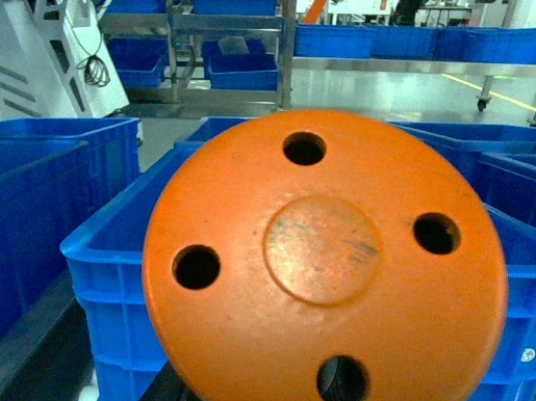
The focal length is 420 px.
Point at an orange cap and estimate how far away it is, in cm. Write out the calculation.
Position in the image: (324, 279)
Endpoints: (160, 198), (490, 362)
Size in the image = sqrt((490 - 160)^2 + (362 - 198)^2) = 369 px
Physical size: about 6.3 cm
Distance = focal length * physical size / size in the image = 420 * 6.3 / 369 = 7.2 cm
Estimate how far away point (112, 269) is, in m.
0.245
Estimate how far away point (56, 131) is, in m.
1.081
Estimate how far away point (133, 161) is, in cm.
101.6
